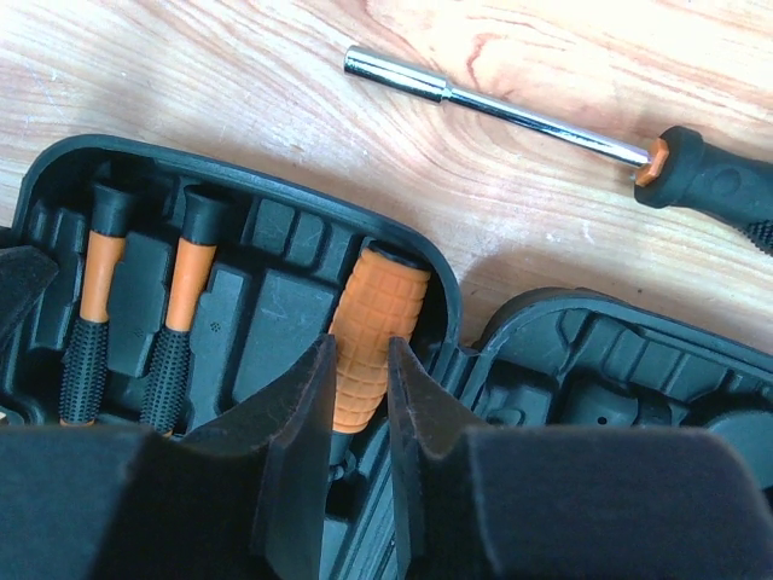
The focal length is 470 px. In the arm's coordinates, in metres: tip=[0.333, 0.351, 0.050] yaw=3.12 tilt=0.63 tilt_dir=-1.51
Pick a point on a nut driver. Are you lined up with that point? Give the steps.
Nut driver: pixel (544, 120)
Spot straight below the gripper: (362, 348)
Error right in the image ≈ 0.057 m
Error up in the image ≈ 0.071 m
Image right, in the arm's axes = (cos(yaw), sin(yaw)) = (cos(3.12), sin(3.12)) = (-1.000, 0.022)
Image up, in the arm's axes = (-sin(yaw), cos(yaw)) = (-0.022, -1.000)
Move = error right * image right + error up * image up = 0.057 * (-1.000, 0.022) + 0.071 * (-0.022, -1.000) = (-0.059, -0.070) m
New position = tip + move = (0.333, 0.351) + (-0.059, -0.070) = (0.274, 0.281) m
Distance to move = sqrt((-0.059)^2 + (-0.070)^2) = 0.092 m
Lined up (within 0.02 m)? 0.092 >= 0.02, so no
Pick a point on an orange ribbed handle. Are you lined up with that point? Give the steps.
Orange ribbed handle: pixel (381, 326)
Spot straight below the gripper: (362, 348)
Error right in the image ≈ 0.006 m
Error up in the image ≈ 0.008 m
Image right, in the arm's axes = (cos(yaw), sin(yaw)) = (cos(3.12), sin(3.12)) = (-1.000, 0.022)
Image up, in the arm's axes = (-sin(yaw), cos(yaw)) = (-0.022, -1.000)
Move = error right * image right + error up * image up = 0.006 * (-1.000, 0.022) + 0.008 * (-0.022, -1.000) = (-0.006, -0.008) m
New position = tip + move = (0.333, 0.351) + (-0.006, -0.008) = (0.327, 0.343) m
Distance to move = sqrt((-0.006)^2 + (-0.008)^2) = 0.010 m
Lined up (within 0.02 m)? 0.010 < 0.02, so yes
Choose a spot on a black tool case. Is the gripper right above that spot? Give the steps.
Black tool case: pixel (271, 308)
Spot straight below the gripper: (362, 348)
Error right in the image ≈ -0.033 m
Error up in the image ≈ 0.008 m
Image right, in the arm's axes = (cos(yaw), sin(yaw)) = (cos(3.12), sin(3.12)) = (-1.000, 0.022)
Image up, in the arm's axes = (-sin(yaw), cos(yaw)) = (-0.022, -1.000)
Move = error right * image right + error up * image up = -0.033 * (-1.000, 0.022) + 0.008 * (-0.022, -1.000) = (0.033, -0.009) m
New position = tip + move = (0.333, 0.351) + (0.033, -0.009) = (0.366, 0.342) m
Distance to move = sqrt(0.033^2 + (-0.009)^2) = 0.034 m
Lined up (within 0.02 m)? 0.034 >= 0.02, so no
